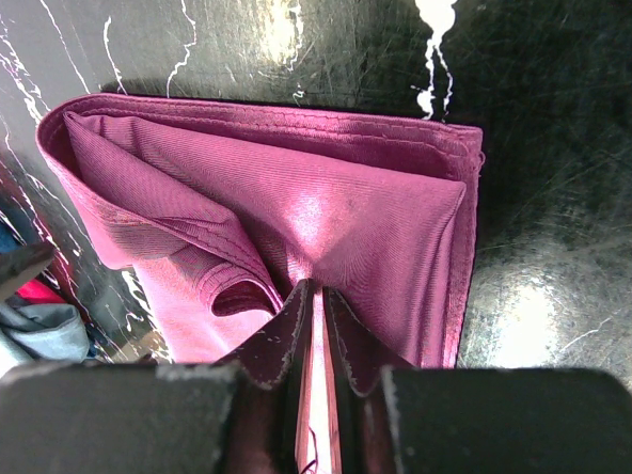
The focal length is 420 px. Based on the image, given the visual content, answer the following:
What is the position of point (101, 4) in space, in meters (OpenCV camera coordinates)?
(-0.065, -0.071, 0.128)

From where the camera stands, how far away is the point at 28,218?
0.979ft

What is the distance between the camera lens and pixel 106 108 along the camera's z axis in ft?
0.489

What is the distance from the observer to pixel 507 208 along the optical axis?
0.096 metres

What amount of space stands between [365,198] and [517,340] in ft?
0.201

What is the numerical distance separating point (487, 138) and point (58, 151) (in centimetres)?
14.8

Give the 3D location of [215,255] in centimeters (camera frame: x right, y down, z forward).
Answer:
(-3.3, 0.6, 13.6)

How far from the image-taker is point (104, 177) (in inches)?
5.81

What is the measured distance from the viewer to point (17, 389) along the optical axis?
0.108ft

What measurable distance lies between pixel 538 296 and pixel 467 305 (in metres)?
0.020

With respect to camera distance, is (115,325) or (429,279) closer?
(429,279)

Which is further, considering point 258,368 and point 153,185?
point 153,185

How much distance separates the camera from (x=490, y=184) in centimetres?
9.4

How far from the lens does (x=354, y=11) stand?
0.088 metres

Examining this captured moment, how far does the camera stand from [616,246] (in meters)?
0.087

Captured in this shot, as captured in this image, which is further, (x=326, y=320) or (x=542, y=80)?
(x=326, y=320)

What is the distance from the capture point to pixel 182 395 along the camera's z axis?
32 millimetres

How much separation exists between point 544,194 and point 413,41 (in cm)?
4.3

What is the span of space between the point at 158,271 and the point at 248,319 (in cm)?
3.8

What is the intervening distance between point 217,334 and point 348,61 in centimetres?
13.2

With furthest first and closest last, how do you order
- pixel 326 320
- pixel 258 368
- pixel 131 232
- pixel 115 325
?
pixel 115 325
pixel 131 232
pixel 326 320
pixel 258 368

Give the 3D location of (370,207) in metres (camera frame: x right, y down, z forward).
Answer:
(0.014, -0.007, 0.106)

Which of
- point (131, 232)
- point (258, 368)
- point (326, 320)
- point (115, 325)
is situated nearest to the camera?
point (258, 368)
